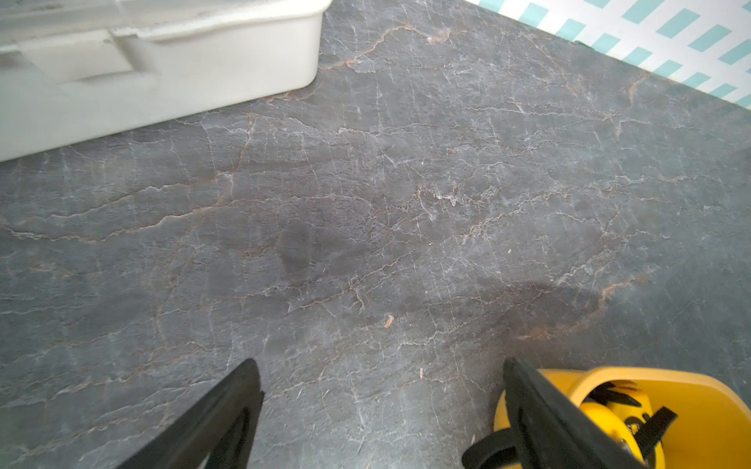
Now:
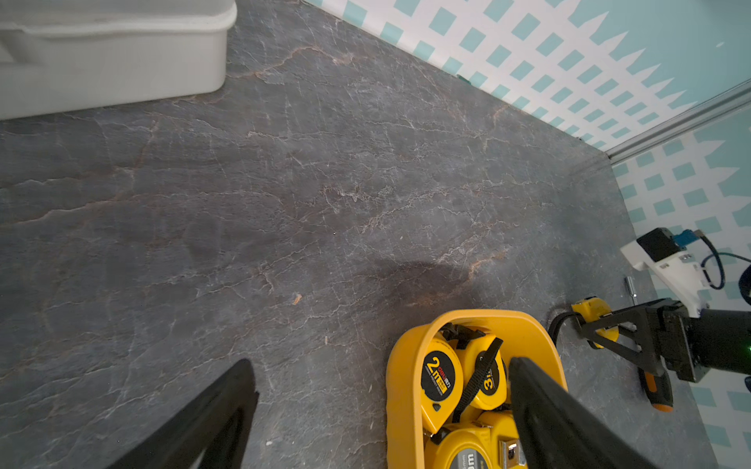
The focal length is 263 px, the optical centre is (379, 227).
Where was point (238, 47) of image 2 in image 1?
[328, 36]
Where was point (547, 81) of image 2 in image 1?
[717, 34]
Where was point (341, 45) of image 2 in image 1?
[436, 21]
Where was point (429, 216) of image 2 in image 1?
[544, 224]
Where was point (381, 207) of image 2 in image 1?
[485, 212]
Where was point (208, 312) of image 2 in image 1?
[299, 330]
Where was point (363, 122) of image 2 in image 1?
[463, 109]
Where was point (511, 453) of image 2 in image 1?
out of view
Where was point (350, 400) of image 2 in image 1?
[449, 450]
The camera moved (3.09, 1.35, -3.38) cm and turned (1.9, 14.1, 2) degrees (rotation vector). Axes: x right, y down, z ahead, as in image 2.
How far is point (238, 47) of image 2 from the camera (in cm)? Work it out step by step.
Same point in image 1: (328, 36)
Lens distortion: small, but non-square pixels can throw off triangulation
Estimated depth ≈ 25.5 cm
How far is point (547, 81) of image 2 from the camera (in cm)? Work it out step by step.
Same point in image 1: (717, 34)
Lens distortion: small, but non-square pixels can throw off triangulation
Estimated depth ≈ 48.0 cm
